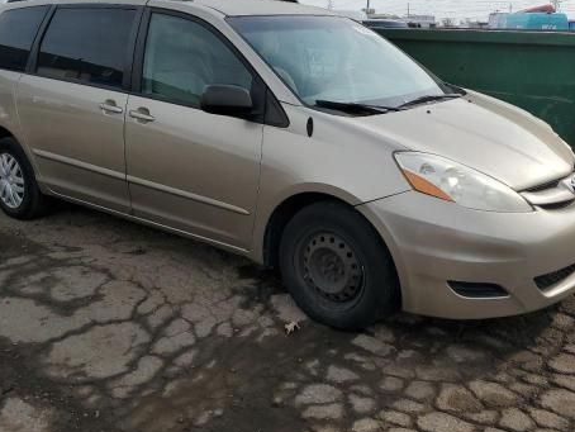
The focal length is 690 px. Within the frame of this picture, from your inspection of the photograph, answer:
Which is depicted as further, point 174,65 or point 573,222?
point 174,65

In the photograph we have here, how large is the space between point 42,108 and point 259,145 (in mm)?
1906

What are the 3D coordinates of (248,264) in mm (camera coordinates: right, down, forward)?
(-246, 305, 4388)

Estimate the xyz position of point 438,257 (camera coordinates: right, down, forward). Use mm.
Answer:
(688, 189, 3123)

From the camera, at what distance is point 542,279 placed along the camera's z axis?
326 centimetres

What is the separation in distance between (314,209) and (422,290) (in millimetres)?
671

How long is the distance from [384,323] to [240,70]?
62.1 inches

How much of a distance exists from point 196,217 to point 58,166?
1317 mm

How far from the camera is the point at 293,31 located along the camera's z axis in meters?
4.11

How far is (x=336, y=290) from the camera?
351 cm

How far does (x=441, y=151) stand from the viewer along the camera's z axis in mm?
3307

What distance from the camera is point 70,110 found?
4.50 metres

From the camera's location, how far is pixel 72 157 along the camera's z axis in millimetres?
4594

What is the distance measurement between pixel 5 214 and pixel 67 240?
854mm

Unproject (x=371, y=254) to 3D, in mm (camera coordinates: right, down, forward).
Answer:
(402, 180, 3278)

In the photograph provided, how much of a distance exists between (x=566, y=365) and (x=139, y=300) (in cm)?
225

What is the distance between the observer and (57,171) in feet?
15.6

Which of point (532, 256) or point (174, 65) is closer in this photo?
point (532, 256)

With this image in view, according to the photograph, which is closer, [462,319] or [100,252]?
[462,319]

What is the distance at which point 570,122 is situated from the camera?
17.5 ft

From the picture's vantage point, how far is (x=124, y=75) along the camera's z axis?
424 cm
